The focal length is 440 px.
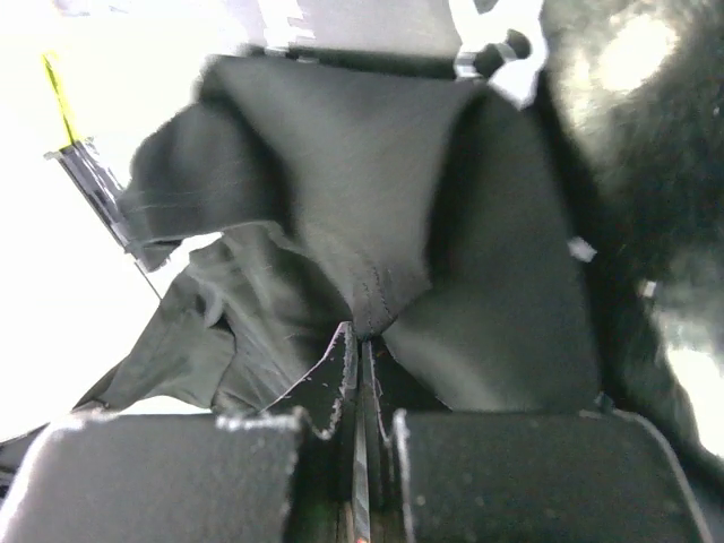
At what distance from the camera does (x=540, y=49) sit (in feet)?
0.225

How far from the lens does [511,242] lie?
0.090 m

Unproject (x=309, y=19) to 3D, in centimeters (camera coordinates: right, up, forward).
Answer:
(-1.3, 6.0, 10.3)

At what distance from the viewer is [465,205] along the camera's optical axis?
0.093m

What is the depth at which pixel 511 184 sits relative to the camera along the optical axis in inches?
3.26

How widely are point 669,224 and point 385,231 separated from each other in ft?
0.201

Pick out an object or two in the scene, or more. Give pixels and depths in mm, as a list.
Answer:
- black cloth [339, 170]: 113 mm

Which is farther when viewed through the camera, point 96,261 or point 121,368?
point 96,261

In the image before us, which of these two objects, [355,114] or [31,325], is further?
[31,325]

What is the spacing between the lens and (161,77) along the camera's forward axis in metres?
0.193

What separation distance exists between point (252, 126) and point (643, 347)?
0.120 m

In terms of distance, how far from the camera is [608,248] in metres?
0.080

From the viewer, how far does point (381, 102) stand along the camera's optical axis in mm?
93

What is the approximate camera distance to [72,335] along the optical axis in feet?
2.010

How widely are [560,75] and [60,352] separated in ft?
2.405

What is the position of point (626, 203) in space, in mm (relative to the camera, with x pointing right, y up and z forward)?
(43, 12, 73)

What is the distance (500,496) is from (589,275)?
0.222 feet

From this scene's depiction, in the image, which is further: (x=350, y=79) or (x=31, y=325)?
(x=31, y=325)
